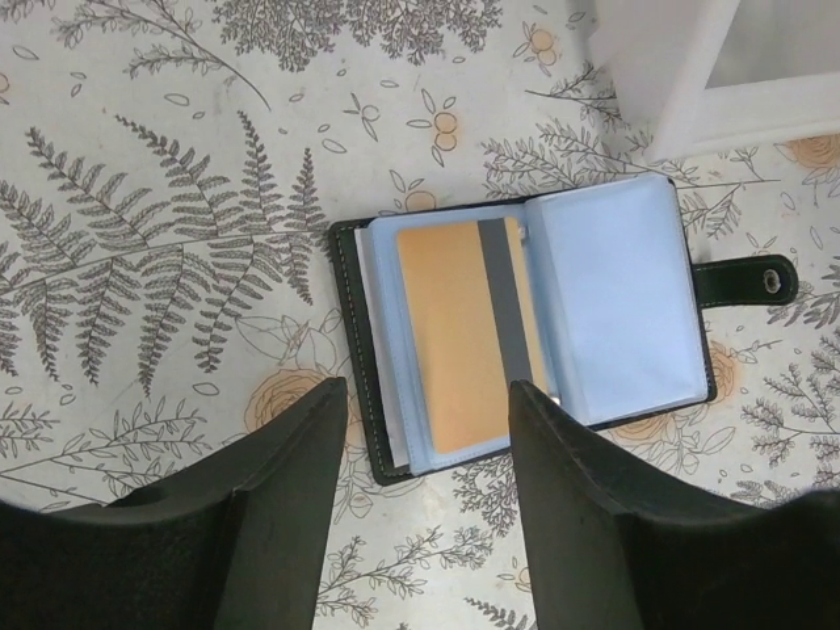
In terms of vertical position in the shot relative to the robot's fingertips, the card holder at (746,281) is further up.
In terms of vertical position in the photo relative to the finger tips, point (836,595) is further down.
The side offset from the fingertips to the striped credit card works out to 1.6 cm to the right.
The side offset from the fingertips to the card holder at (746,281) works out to 13.4 cm to the right.
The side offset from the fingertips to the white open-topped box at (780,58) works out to 17.1 cm to the right.
